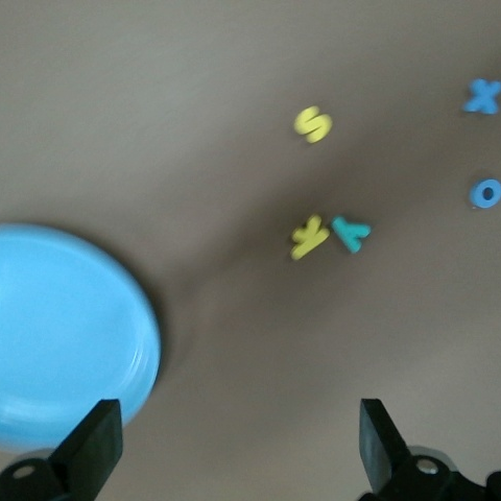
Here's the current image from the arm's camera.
How far is the blue plate at (45, 331) in front of your fingers, counting only the direction they point? Measure in m. A rough figure will do.
0.17
side-to-side offset of the blue plate at (45, 331) from fingertips
Measure in m. A rough figure will do. Positive means left.
0.17
